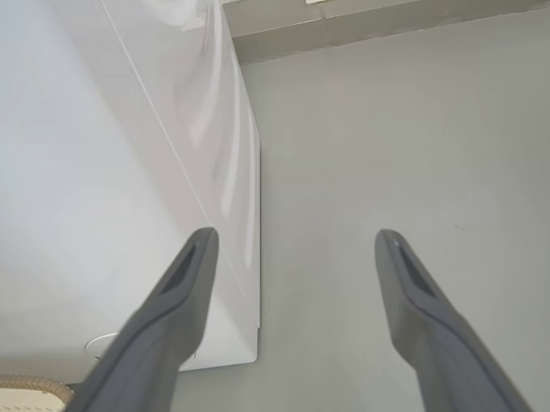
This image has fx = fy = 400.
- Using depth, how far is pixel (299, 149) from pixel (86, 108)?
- 55.4 centimetres
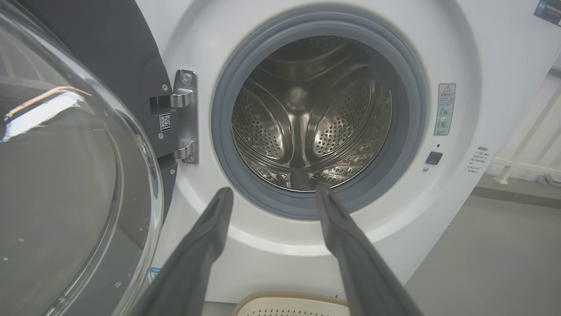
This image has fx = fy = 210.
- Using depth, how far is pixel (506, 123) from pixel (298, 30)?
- 34.8 centimetres
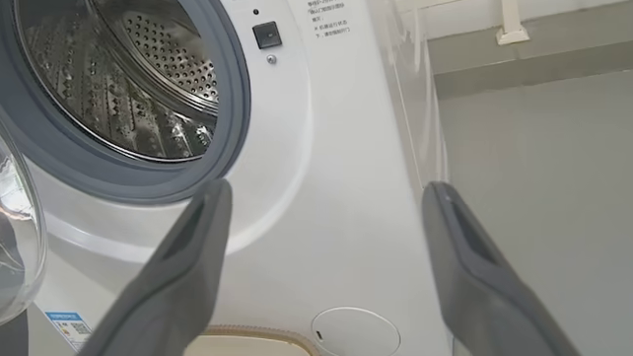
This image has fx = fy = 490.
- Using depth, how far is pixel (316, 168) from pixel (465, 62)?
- 88.6 centimetres
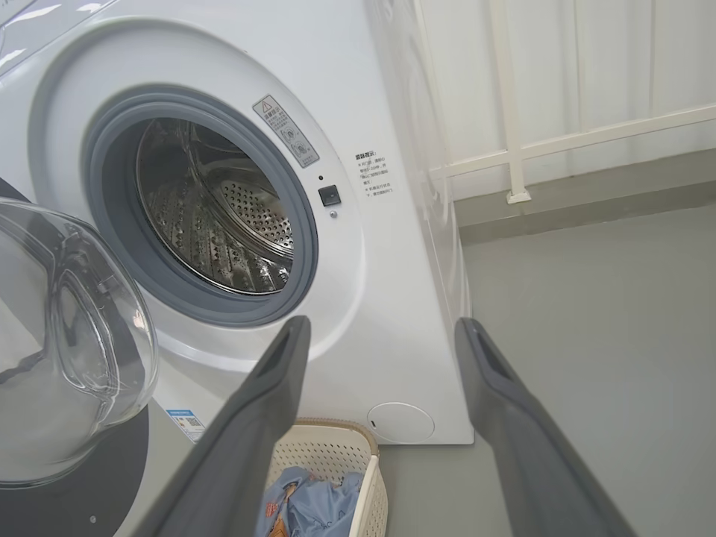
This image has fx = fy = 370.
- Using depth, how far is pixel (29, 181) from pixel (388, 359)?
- 55.5 centimetres
